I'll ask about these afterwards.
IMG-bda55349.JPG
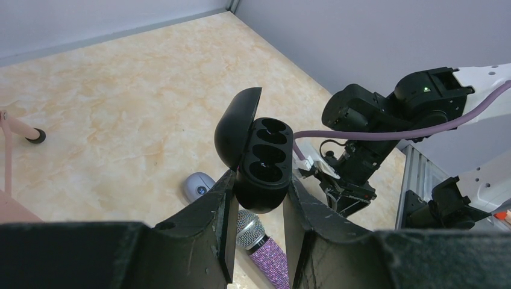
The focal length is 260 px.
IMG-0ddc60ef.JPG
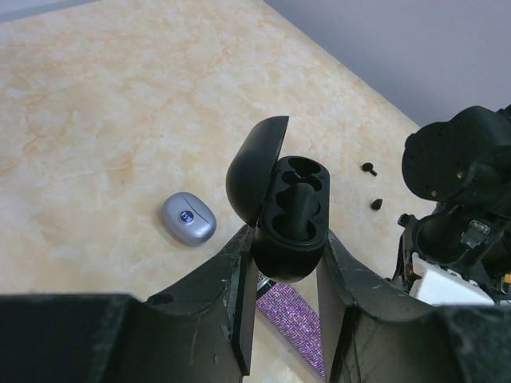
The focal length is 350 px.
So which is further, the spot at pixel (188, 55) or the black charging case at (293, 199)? The spot at pixel (188, 55).
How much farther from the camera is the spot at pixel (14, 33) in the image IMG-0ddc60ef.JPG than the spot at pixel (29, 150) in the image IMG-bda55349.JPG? 123 millimeters.
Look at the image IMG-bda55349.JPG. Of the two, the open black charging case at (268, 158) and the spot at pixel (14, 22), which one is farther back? The spot at pixel (14, 22).
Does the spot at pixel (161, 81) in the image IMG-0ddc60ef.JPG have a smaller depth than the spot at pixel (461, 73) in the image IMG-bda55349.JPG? No.
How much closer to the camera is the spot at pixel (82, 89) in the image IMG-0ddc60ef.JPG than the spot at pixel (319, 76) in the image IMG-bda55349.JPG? 398 millimeters.
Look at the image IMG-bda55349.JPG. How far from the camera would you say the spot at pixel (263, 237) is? 368 millimeters.
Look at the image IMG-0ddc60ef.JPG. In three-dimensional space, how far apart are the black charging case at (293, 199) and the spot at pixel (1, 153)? 376 millimeters.
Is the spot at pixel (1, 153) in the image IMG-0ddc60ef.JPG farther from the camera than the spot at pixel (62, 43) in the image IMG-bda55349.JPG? No.
